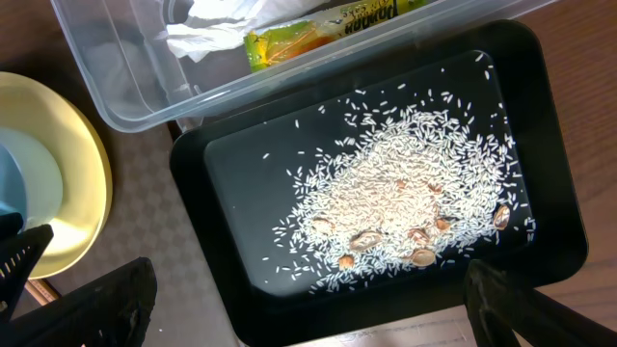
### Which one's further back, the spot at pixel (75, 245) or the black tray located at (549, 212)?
The spot at pixel (75, 245) is farther.

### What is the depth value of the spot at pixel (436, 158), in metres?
0.253 metres or so.

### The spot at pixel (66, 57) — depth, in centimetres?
Approximately 27.4 centimetres.

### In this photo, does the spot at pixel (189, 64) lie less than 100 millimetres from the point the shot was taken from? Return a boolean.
False

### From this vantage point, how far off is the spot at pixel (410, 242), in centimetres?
I'd say 26.6 centimetres.

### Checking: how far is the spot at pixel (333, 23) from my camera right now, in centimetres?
Approximately 22.3 centimetres.

